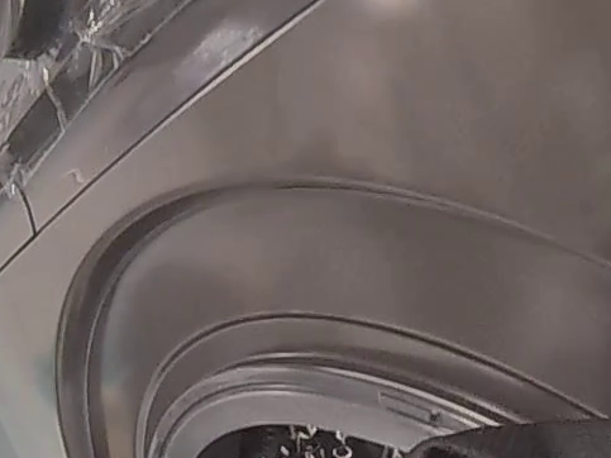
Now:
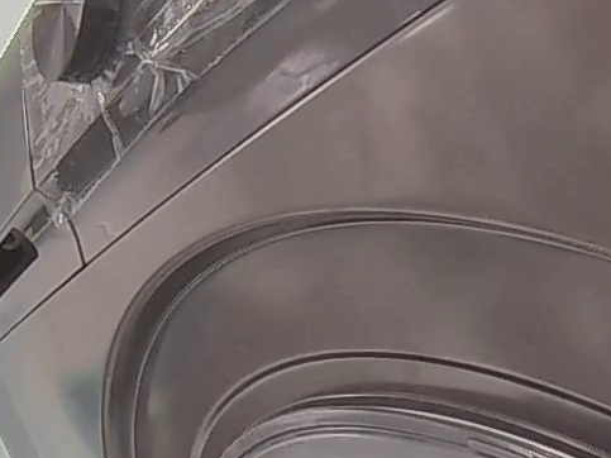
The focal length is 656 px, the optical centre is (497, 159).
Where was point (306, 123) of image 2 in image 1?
[227, 97]
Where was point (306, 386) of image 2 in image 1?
[238, 347]
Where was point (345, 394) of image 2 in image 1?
[273, 354]
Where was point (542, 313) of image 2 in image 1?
[440, 276]
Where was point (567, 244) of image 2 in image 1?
[457, 211]
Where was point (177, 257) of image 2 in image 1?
[118, 225]
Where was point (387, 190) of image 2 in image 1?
[298, 160]
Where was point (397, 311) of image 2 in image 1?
[314, 275]
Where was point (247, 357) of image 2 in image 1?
[185, 320]
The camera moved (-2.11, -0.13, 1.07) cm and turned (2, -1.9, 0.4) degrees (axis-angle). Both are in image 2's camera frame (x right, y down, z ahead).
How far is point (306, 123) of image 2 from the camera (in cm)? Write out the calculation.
Same point in image 1: (227, 97)
Lens distortion: too large to triangulate
Depth ≈ 18.0 cm
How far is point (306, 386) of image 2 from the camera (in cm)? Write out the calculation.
Same point in image 1: (238, 347)
Lens distortion: too large to triangulate
Depth ≈ 22.1 cm
